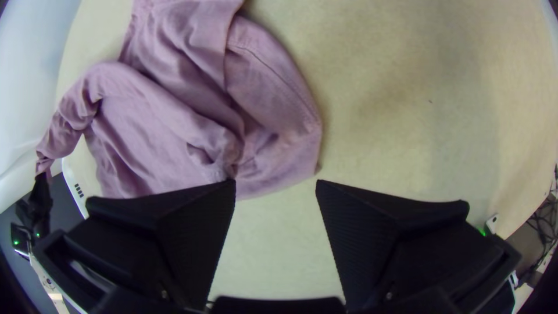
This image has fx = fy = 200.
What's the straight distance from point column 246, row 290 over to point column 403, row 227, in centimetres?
35.6 centimetres
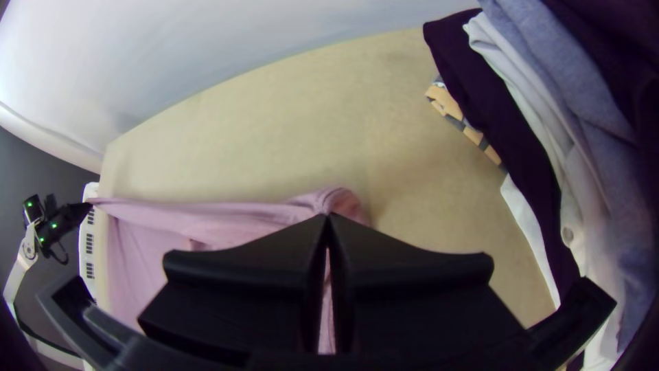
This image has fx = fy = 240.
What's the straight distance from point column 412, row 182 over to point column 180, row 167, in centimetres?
29.8 centimetres
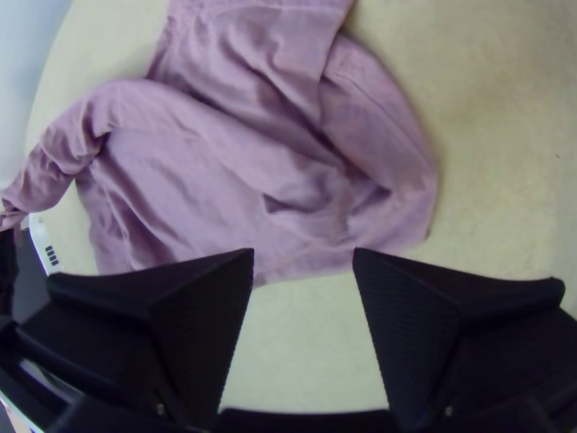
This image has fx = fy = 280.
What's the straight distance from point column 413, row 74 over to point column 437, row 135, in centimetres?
3.8 centimetres
